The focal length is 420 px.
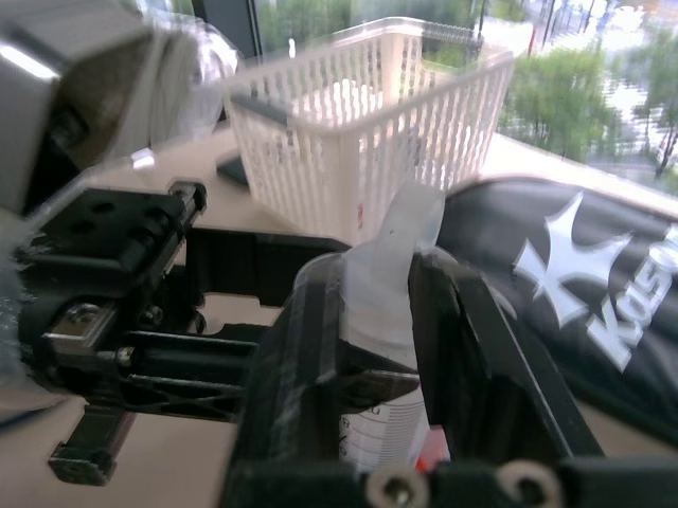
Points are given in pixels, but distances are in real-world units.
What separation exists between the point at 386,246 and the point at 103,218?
7.9 cm

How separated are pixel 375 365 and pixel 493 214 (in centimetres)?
25.0

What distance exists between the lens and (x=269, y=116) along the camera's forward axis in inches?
11.31

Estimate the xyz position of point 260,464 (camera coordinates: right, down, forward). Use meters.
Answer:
(-0.010, 0.027, 0.055)

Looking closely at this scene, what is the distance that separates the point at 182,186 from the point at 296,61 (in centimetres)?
25.1

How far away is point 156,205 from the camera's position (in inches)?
5.06

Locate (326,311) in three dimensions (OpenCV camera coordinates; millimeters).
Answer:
(-1, 10, 71)

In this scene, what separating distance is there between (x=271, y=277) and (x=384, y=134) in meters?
0.13

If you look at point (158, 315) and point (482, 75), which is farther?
point (482, 75)

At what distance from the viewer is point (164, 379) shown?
9.6cm

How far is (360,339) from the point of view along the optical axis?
9.3 cm

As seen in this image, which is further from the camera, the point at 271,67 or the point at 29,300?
the point at 271,67

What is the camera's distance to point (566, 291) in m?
0.24

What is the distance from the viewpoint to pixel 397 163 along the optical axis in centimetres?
26.4

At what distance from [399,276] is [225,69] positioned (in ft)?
2.54

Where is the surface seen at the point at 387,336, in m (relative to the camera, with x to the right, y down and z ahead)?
(0.012, 0.018, 0.092)

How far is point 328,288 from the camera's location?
7.9cm

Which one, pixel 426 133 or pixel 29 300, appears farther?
pixel 426 133

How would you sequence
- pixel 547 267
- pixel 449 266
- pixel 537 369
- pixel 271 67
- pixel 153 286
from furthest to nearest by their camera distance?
pixel 271 67 > pixel 547 267 > pixel 153 286 > pixel 449 266 > pixel 537 369

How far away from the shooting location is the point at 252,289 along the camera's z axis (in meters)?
0.16

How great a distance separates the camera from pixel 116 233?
4.37 inches

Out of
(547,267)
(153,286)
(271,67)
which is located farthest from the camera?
(271,67)

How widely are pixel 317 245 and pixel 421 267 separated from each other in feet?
0.21
